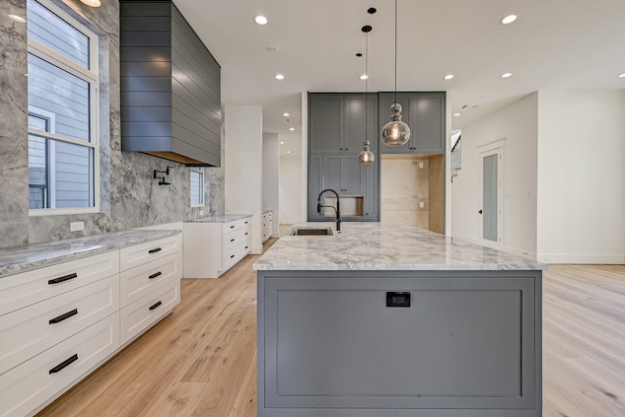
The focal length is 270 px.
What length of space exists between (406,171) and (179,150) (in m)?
4.16

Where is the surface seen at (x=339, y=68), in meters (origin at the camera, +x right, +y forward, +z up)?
(0.40, 4.03, 2.09)

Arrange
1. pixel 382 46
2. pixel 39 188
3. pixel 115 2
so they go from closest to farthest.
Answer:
1. pixel 39 188
2. pixel 115 2
3. pixel 382 46

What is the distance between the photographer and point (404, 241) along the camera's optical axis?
6.42ft

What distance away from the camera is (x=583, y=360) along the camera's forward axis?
2.00m

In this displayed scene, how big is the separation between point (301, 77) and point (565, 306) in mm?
4584

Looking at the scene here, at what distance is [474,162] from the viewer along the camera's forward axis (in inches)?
269

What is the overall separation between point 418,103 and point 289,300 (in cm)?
475

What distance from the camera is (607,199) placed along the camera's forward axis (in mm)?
4911

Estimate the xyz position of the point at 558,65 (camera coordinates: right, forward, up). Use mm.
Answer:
(3588, 3947, 2086)

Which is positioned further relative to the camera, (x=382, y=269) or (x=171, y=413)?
(x=171, y=413)

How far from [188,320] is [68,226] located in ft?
4.35

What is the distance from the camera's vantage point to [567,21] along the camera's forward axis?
2959 millimetres

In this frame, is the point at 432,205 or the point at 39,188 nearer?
the point at 39,188

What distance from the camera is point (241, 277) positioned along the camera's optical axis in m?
4.23

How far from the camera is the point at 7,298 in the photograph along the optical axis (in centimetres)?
127

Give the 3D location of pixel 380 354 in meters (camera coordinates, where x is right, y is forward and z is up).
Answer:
(0.33, 1.32, -0.71)

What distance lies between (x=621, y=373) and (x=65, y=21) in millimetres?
5013

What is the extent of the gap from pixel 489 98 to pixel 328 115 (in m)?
3.15

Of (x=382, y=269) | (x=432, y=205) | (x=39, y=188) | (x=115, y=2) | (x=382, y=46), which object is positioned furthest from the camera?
(x=432, y=205)

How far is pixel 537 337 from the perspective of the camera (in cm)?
129

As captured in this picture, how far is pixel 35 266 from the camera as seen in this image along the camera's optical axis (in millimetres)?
1388

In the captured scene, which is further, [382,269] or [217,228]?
[217,228]
